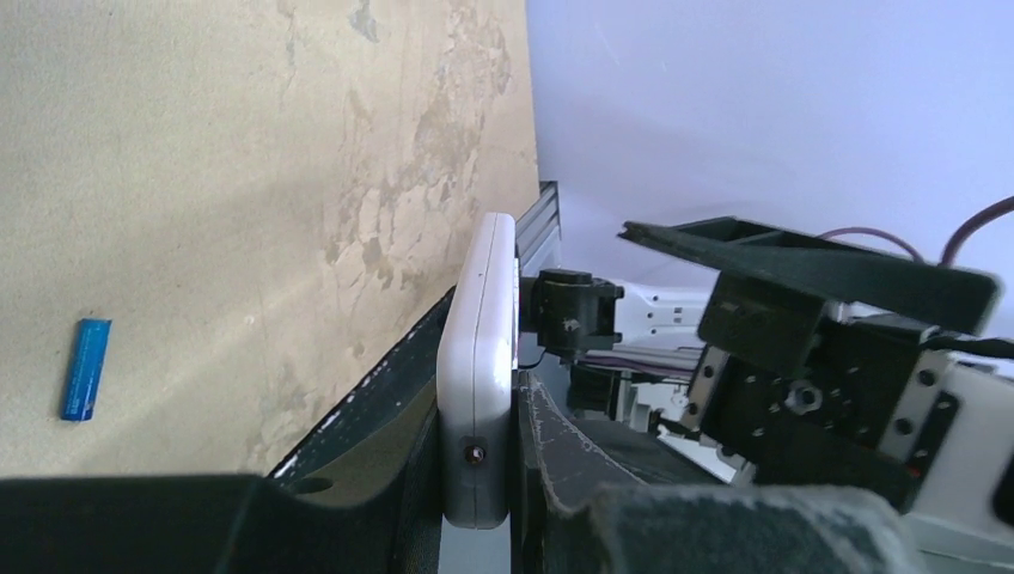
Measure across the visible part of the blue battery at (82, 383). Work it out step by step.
Real size: about 4.2 cm
Edge pixels: (75, 420), (95, 320)
Apparent size = sqrt((95 - 75)^2 + (420 - 320)^2) = 102 px
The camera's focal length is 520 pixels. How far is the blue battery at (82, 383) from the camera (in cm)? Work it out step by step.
Depth = focal length * real size / apparent size = 520 * 4.2 / 102 = 21.4 cm
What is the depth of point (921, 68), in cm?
58.1
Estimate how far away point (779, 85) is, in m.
0.638
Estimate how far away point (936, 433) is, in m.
0.187
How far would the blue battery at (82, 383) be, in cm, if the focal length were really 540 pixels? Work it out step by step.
Depth = focal length * real size / apparent size = 540 * 4.2 / 102 = 22.2 cm
